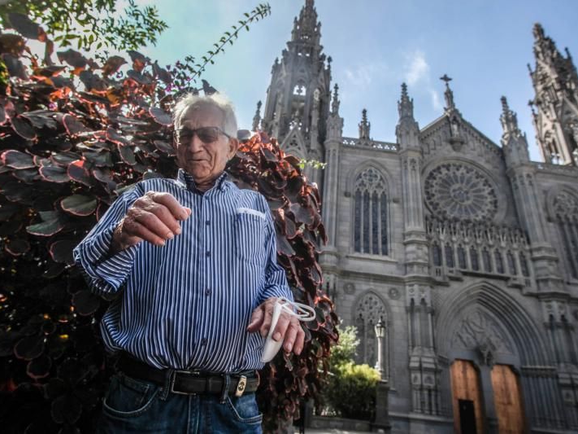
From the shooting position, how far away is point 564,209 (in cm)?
1929

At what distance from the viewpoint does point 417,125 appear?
19.7 metres

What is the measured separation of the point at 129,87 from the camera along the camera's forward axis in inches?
79.8

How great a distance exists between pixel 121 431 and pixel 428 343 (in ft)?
49.3

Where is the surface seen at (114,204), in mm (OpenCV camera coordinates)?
(-630, -44, 1211)

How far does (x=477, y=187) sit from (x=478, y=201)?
838 millimetres

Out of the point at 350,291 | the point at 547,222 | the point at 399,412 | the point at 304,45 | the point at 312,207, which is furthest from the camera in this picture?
the point at 304,45

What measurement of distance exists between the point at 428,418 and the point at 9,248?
48.2ft

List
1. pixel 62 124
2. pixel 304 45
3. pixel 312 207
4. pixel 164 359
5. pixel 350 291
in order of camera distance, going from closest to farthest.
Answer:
pixel 164 359 < pixel 62 124 < pixel 312 207 < pixel 350 291 < pixel 304 45

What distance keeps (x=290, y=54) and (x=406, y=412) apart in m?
22.8

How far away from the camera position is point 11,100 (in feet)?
5.01

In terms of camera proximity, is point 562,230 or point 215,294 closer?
point 215,294

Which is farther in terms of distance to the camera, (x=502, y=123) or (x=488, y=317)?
(x=502, y=123)

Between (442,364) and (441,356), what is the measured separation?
33 centimetres

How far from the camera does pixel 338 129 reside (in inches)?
757

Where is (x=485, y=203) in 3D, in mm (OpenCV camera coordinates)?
(10947, -776, 19451)

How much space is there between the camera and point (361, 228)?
17.3 metres

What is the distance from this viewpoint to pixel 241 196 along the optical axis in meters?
1.52

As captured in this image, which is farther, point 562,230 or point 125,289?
point 562,230

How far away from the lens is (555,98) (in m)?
25.2

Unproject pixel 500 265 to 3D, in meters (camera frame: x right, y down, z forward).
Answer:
(10.24, 2.32, 16.96)

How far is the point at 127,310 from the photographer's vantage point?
1202mm

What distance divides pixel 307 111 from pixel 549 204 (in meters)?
14.6
